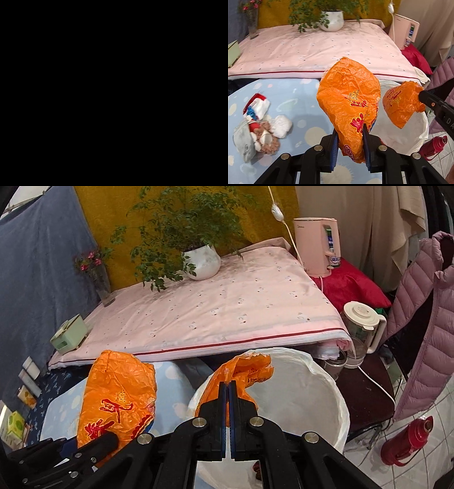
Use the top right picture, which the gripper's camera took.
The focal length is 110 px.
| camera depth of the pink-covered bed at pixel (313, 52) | 44.3 cm |
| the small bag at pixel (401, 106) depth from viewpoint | 16.5 cm |
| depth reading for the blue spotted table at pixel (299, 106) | 30.1 cm |
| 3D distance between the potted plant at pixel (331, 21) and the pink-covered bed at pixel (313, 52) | 28.4 cm |
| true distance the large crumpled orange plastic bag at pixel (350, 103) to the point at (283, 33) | 81.8 cm |
